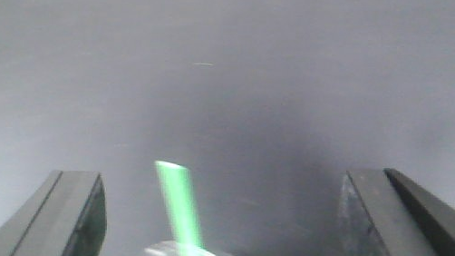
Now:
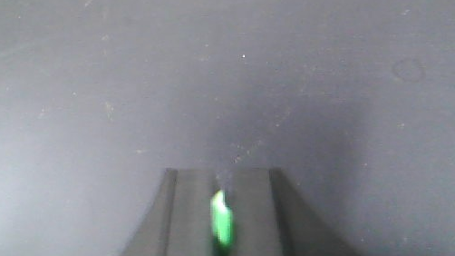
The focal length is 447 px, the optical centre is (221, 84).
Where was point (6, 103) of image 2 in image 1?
[1, 112]
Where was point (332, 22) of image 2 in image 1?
[268, 34]
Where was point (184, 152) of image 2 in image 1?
[155, 143]
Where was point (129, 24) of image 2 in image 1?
[104, 41]
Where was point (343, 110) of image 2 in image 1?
[278, 103]
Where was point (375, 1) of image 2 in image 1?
[300, 17]
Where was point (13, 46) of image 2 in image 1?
[3, 63]
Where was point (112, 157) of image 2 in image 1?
[96, 151]
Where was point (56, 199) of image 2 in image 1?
hidden
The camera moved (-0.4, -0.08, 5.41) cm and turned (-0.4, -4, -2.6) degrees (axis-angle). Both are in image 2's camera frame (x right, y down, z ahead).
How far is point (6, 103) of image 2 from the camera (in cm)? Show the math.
In image 1: (1, 112)
Lens distortion: small
Without the rotation = (1, 112) rotated by (0.4, 4, 2.6) degrees = (38, 99)
Shift in x = 38 - 6 = 32 px
Pixels from centre = 38 - 221 = -183 px
Depth = (focal length * move right - pixels from centre * move ahead) / shift = (447 * (-0.4) - (-183) * 5.41) / 32 = (-178.8 - (-990.03)) / 32 = 811.23 / 32 = 25.4 cm
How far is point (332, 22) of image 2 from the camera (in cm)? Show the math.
In image 1: (268, 34)
Lens distortion: small
Without the rotation = (268, 34) rotated by (0.4, 4, 2.6) degrees = (302, 33)
Shift in x = 302 - 332 = -30 px
Pixels from centre = 302 - 221 = 81 px
Depth = (focal length * move right - pixels from centre * move ahead) / shift = (447 * (-0.4) - 81 * 5.41) / (-30) = (-178.8 - 438.21) / (-30) = -617.01 / (-30) = 20.6 cm
